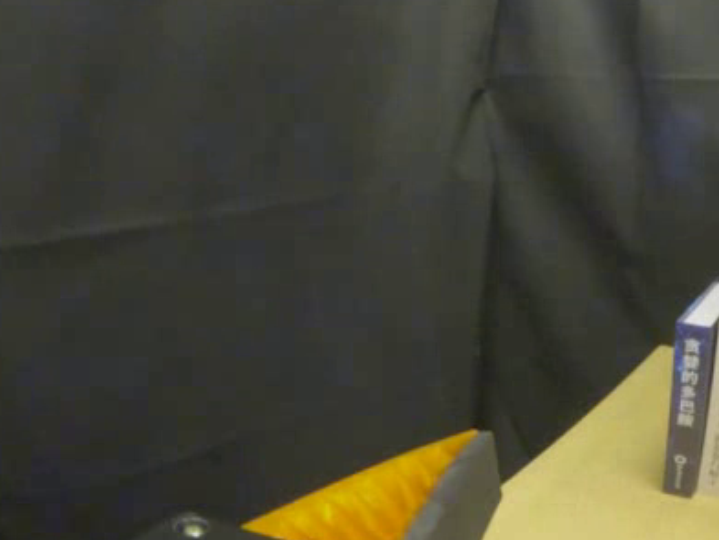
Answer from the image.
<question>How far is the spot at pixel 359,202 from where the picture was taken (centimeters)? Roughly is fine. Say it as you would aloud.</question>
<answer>ninety-two centimetres</answer>
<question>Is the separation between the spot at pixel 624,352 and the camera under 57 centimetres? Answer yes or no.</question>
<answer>no</answer>
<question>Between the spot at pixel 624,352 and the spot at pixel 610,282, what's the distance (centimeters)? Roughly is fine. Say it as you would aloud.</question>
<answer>seventeen centimetres</answer>
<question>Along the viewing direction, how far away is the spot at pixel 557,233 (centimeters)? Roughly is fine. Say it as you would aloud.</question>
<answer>one hundred five centimetres</answer>
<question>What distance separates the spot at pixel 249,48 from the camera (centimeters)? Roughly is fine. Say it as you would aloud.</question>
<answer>seventy-seven centimetres</answer>
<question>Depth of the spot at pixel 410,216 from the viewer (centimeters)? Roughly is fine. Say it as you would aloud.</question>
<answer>ninety-seven centimetres</answer>
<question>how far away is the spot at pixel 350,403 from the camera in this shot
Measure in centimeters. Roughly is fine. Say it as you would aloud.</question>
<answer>ninety-six centimetres</answer>
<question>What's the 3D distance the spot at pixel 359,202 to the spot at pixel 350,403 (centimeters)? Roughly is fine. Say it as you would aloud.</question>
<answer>thirty-seven centimetres</answer>
